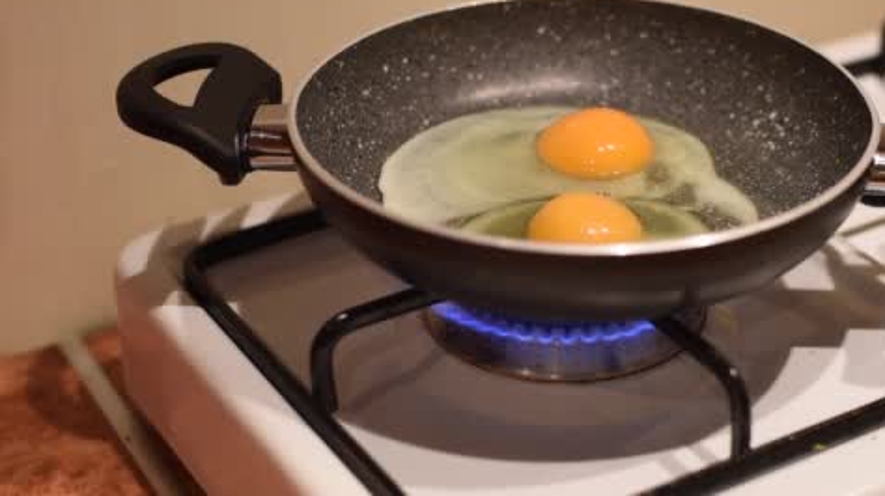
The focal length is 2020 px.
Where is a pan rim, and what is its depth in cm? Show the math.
Pixel: (589, 250)
Opposite edges: (292, 144), (869, 166)
Apparent size = √((869 - 292)² + (166 - 144)²) = 577 px
True size ≈ 17.8 cm
Depth = focal length · true size / apparent size = 2020 · 17.8 / 577 = 62.3 cm
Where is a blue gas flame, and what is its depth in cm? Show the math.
Pixel: (542, 329)
Opposite edges: (432, 308), (652, 330)
Apparent size = √((652 - 432)² + (330 - 308)²) = 221 px
True size ≈ 7.3 cm
Depth = focal length · true size / apparent size = 2020 · 7.3 / 221 = 66.7 cm
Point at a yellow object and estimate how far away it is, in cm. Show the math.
Pixel: (596, 144)
Opposite edges: (538, 144), (650, 144)
Apparent size = 650 - 538 = 112 px
True size ≈ 4.0 cm
Depth = focal length · true size / apparent size = 2020 · 4.0 / 112 = 72.1 cm
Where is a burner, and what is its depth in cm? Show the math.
Pixel: (551, 344)
Opposite edges: (428, 329), (678, 351)
Apparent size = √((678 - 428)² + (351 - 329)²) = 251 px
True size ≈ 8.4 cm
Depth = focal length · true size / apparent size = 2020 · 8.4 / 251 = 67.6 cm
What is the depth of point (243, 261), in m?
0.743
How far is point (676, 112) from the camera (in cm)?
77.2
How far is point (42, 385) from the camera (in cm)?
77.2
